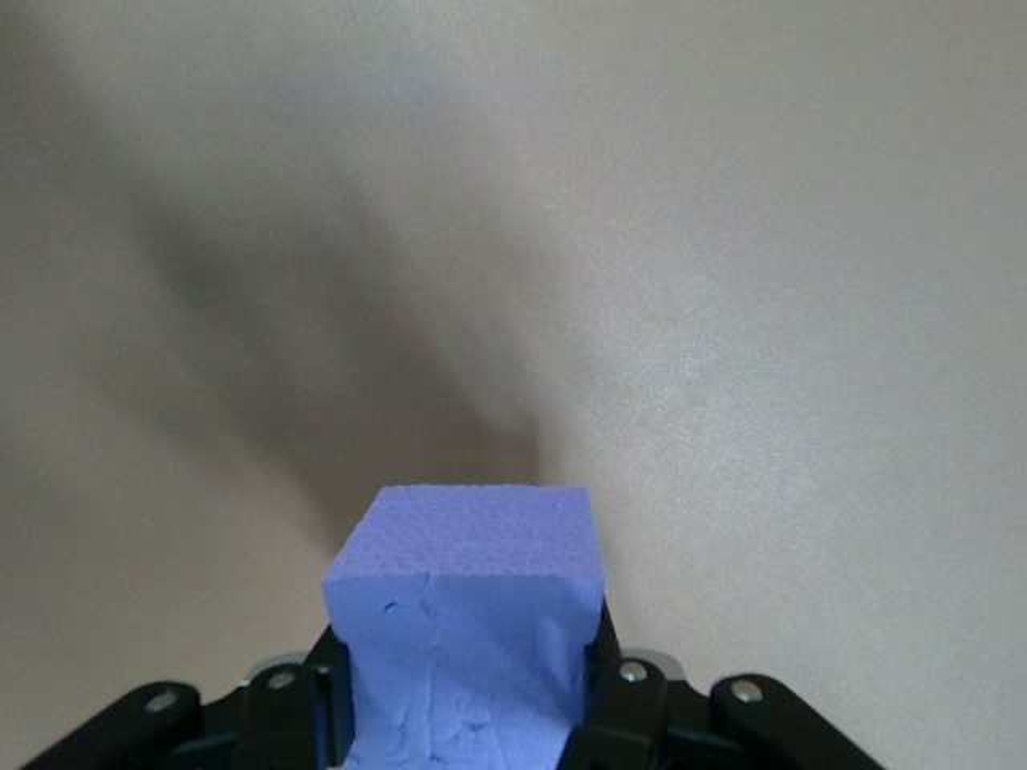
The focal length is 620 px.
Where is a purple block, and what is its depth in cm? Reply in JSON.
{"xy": [466, 589], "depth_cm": 12.1}
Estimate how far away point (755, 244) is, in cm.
20.1
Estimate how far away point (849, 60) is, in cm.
19.2
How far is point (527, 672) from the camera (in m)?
0.124
